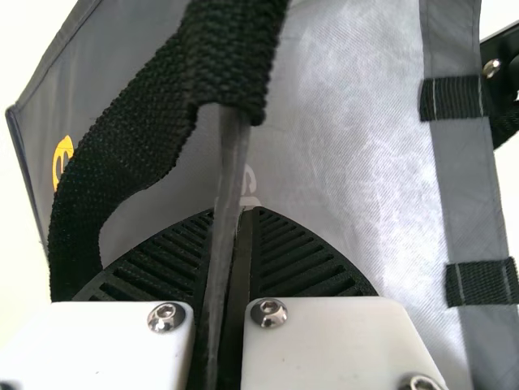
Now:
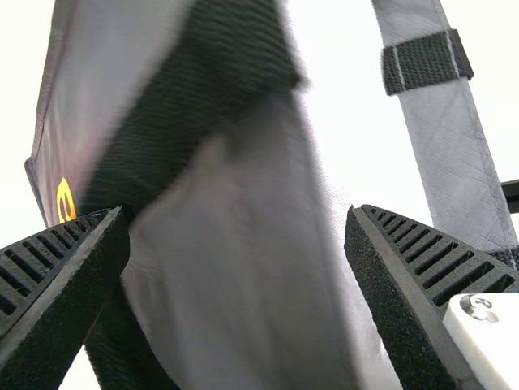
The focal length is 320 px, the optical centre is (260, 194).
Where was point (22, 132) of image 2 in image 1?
out of view
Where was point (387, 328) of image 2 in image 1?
on the gripper
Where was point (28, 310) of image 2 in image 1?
on the gripper
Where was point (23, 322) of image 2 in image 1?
on the gripper
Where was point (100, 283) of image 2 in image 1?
on the gripper
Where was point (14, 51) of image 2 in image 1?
out of view
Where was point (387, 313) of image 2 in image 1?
on the gripper
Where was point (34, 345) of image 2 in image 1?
on the gripper
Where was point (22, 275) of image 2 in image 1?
on the gripper
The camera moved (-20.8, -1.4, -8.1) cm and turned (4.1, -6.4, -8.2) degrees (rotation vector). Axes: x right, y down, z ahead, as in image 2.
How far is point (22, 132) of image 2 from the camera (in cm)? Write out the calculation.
Same point in image 1: out of view, so can't triangulate
Depth ≈ 38.3 cm
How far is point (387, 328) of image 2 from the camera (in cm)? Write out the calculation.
Same point in image 1: it moves with the camera, so can't triangulate
Depth ≈ 8.0 cm
